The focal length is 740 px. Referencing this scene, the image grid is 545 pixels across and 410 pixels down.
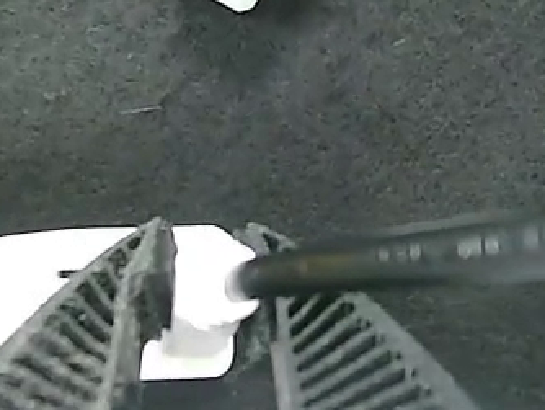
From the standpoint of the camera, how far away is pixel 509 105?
0.557 feet

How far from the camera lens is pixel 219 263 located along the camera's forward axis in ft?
0.39

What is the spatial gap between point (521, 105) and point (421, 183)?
29mm

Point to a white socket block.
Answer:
(49, 283)

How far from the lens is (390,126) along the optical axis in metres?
0.17

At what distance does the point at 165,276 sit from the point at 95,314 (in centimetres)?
1.3

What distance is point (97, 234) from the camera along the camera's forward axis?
6.21 inches

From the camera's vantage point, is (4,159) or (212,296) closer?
(212,296)

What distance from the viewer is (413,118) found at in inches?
6.65

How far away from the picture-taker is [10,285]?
0.15m

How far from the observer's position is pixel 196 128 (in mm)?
167

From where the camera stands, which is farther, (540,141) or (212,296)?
(540,141)

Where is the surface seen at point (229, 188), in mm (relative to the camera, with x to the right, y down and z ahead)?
(-10, -4, 166)

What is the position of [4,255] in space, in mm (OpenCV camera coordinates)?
(-56, 10, 154)

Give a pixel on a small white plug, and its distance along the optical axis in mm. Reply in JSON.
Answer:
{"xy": [201, 304], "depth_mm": 120}

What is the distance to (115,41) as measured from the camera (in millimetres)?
168

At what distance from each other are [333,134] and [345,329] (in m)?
0.07

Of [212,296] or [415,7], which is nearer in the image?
[212,296]

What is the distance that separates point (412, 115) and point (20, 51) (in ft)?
0.30
